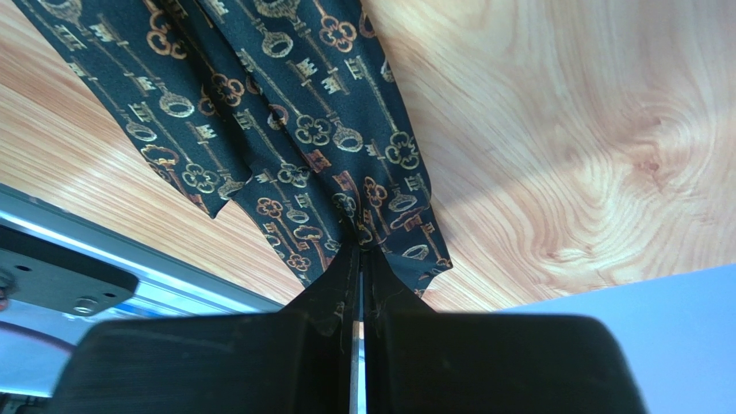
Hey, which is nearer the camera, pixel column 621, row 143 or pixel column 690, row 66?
Pixel column 690, row 66, it seems.
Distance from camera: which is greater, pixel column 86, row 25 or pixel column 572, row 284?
It would be pixel column 572, row 284.
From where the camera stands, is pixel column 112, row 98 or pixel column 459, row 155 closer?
The closer one is pixel column 112, row 98.
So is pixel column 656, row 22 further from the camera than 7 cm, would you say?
yep
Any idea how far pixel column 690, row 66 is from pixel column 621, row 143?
It's about 2.7 cm.
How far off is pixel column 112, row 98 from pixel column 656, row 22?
Best guess: 13.9 cm.
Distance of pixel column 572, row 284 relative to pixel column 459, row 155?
approx 12.9 cm
